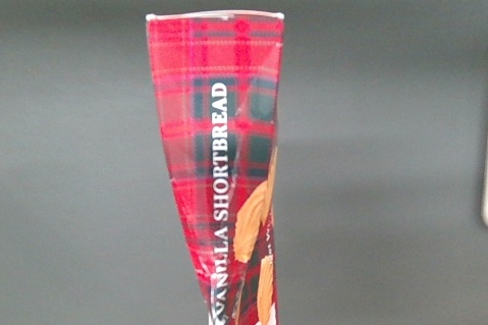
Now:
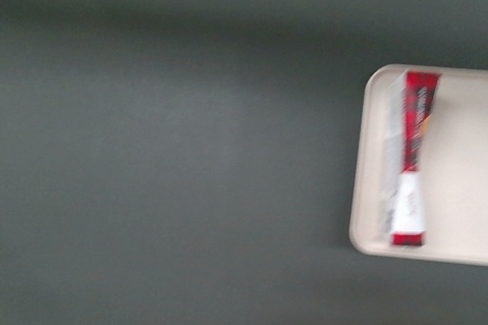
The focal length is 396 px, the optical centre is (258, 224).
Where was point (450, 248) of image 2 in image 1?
out of view
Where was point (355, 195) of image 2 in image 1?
[485, 173]
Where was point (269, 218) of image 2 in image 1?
[397, 211]
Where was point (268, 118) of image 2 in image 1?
[389, 103]
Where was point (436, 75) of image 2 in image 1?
out of view
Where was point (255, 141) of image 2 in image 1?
[376, 130]
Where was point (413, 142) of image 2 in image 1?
out of view
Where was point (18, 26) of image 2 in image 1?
[81, 30]
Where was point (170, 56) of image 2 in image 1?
hidden
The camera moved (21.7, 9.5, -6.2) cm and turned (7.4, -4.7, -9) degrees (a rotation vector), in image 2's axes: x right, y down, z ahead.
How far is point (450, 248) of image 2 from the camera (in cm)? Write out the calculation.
Same point in image 1: out of view, so can't triangulate
Estimated depth: about 57.5 cm
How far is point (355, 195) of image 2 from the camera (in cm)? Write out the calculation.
Same point in image 1: (485, 173)
Lens distortion: small
Corrected for the turn = (485, 173) rotated by (-7.4, 4.7, 9) degrees = (531, 263)
Disparity in x = 531 - 355 = 176 px
Pixels from centre = 531 - 258 = 273 px
Depth = (focal length * move right - pixels from centre * move ahead) / disparity = (396 * 21.7 - 273 * (-6.2)) / 176 = (8593.2 - (-1692.6)) / 176 = 10285.8 / 176 = 58.4 cm
